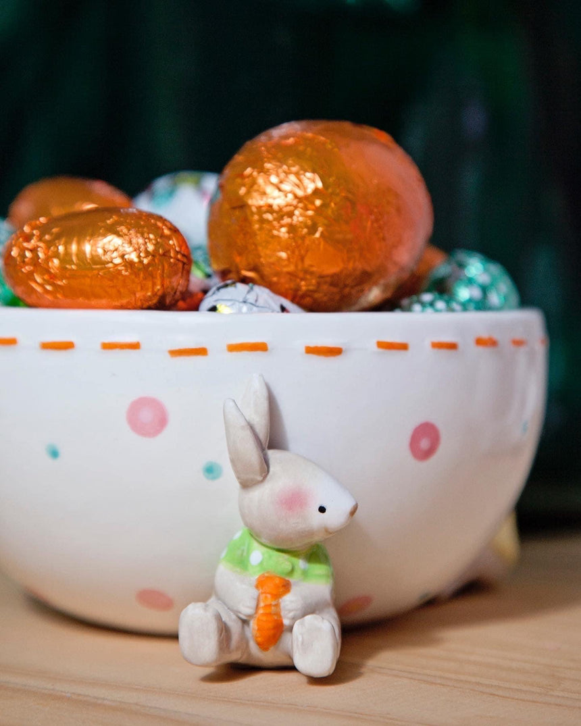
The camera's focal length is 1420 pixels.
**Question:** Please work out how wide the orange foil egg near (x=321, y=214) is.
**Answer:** 5.9 cm

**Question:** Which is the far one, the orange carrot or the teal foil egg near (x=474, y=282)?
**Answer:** the teal foil egg

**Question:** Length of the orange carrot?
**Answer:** 1.9 cm

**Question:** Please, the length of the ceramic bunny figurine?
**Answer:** 7.1 cm

